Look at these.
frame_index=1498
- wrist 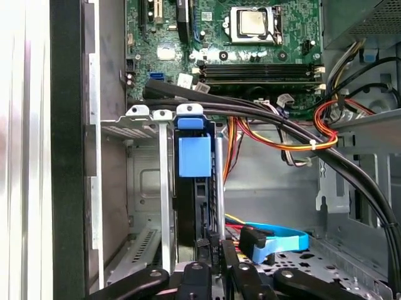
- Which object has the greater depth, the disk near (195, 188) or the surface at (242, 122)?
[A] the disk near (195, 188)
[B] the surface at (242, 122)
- B
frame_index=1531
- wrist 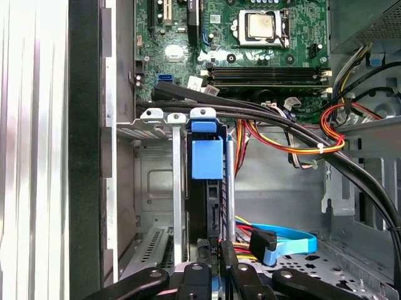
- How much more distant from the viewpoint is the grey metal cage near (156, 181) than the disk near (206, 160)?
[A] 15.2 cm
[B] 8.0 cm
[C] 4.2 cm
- A
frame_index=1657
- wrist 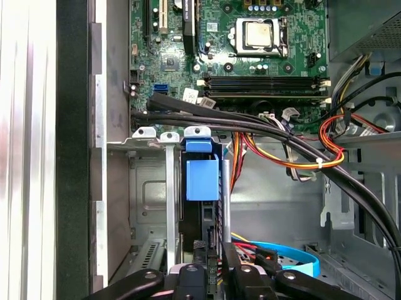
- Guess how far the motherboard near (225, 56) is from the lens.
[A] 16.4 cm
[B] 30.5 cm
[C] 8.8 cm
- B
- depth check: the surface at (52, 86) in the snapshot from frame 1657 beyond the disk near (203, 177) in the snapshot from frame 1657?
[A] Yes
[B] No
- A
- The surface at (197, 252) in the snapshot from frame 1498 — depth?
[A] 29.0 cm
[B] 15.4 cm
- B
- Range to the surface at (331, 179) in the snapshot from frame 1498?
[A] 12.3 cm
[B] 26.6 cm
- B
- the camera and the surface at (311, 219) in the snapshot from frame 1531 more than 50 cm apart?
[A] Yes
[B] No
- B
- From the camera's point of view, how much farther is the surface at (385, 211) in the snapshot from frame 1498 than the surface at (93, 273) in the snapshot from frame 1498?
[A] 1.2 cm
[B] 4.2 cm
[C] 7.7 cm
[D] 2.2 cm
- B
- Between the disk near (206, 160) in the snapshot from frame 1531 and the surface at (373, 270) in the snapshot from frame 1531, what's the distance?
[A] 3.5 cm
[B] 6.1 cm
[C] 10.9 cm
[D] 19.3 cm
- D
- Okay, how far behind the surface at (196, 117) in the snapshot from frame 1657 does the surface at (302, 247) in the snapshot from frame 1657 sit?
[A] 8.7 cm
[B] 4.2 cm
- A
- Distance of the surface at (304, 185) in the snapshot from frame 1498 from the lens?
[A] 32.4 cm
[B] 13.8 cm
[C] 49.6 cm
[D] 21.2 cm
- A
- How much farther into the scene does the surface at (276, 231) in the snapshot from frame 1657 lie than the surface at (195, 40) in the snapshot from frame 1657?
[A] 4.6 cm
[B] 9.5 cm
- A
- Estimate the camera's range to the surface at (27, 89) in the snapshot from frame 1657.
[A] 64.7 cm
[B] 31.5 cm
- B
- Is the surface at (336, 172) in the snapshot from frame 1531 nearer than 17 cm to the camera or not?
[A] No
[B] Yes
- A
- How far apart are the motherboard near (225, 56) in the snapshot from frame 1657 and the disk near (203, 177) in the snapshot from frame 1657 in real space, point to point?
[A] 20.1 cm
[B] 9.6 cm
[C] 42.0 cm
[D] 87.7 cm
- A
